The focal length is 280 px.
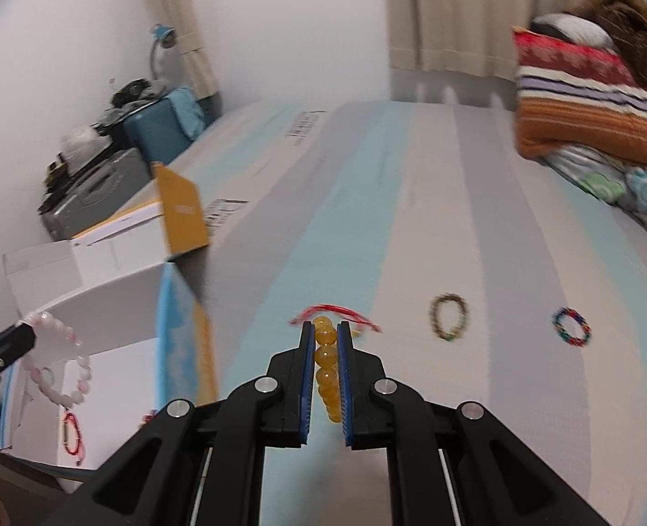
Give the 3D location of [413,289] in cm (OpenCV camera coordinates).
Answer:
(12.1, 3.6, 36.8)

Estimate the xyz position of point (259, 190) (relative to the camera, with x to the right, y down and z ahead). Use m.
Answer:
(-0.153, -0.173, 0.650)

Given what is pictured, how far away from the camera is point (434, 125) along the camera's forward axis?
2.591 ft

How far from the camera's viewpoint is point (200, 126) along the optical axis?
43.51 inches

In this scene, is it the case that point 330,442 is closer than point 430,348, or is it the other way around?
point 330,442

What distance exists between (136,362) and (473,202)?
66.4 cm

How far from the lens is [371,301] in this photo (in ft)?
1.197

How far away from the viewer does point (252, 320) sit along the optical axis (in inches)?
14.42

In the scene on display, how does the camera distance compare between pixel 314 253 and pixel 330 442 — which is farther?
pixel 314 253

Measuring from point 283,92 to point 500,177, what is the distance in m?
0.976

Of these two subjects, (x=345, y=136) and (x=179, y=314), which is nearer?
(x=179, y=314)

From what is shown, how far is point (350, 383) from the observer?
0.255ft

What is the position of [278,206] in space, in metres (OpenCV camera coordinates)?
(-0.094, -0.119, 0.579)

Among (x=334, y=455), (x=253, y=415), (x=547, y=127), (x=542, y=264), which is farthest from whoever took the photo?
(x=547, y=127)

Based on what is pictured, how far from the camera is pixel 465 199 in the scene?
1.703 feet

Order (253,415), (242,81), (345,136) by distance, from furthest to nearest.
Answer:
(242,81) > (345,136) > (253,415)

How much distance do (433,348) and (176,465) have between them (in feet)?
1.002

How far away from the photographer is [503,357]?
0.270m

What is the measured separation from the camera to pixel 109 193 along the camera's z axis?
2.498 feet

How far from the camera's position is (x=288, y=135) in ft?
2.894

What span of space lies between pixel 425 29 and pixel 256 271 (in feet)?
3.105

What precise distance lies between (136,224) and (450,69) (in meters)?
1.078

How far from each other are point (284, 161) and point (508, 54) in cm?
90.8
